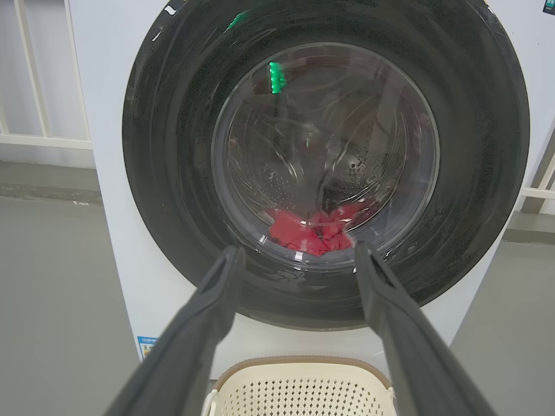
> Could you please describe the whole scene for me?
A white front-loading washing machine with a large, dark-rimmed round door stands on a grey floor, with some red fabric visible inside the drum. A cream basket with small holes sits in front of it, and two dark gripper fingers reach in from the bottom of the view. White railings can be seen on either side in the background.
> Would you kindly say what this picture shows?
It shows a gripper in front of a front-loading washing machine with red fabric inside and a cream basket below.
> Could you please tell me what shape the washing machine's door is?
The washing machine's door is round.
> Is it the door at (x=169, y=145) or the spot at (x=327, y=242) that's farther from the camera?
spot at (x=327, y=242)
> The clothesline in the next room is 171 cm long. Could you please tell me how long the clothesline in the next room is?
171 cm
> How far back from the lens is the spot at (x=102, y=259) in inches? Just the number.
30.9
> If you measured from the camera, would the spot at (x=517, y=311) or the spot at (x=139, y=88) be closer?
spot at (x=139, y=88)
